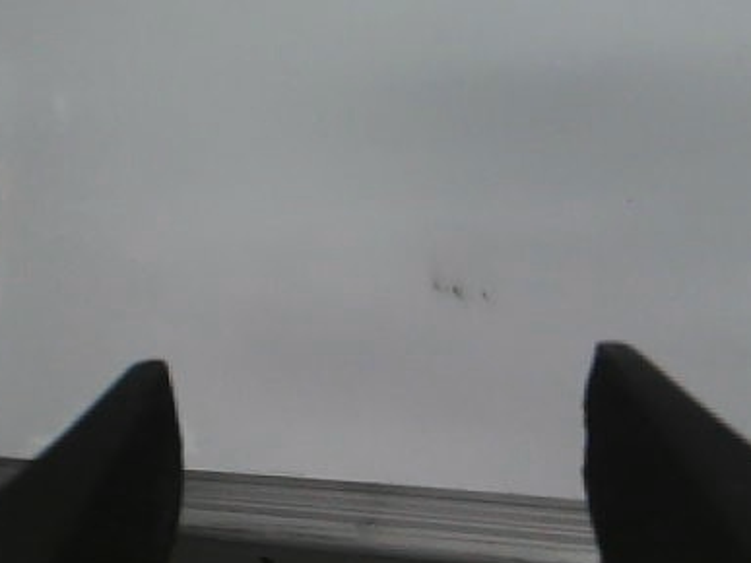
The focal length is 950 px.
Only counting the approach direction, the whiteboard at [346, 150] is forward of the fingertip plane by 18.6cm.
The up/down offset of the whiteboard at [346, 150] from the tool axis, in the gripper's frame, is 3.1cm down.
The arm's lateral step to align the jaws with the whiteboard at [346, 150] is 1.0cm to the left.
